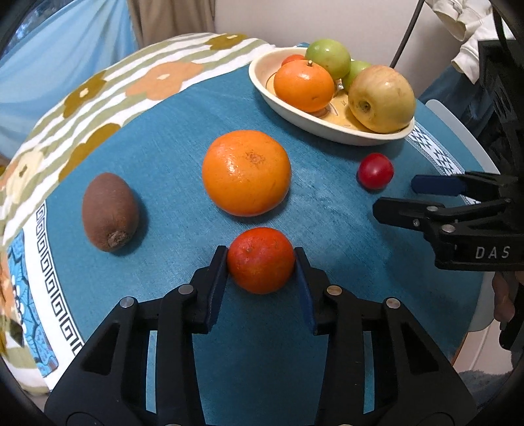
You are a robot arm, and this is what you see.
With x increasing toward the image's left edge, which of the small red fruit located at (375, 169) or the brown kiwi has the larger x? the brown kiwi
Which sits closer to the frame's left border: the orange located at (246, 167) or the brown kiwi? the brown kiwi
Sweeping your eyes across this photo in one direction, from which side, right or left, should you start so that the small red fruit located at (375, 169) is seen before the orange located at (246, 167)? right
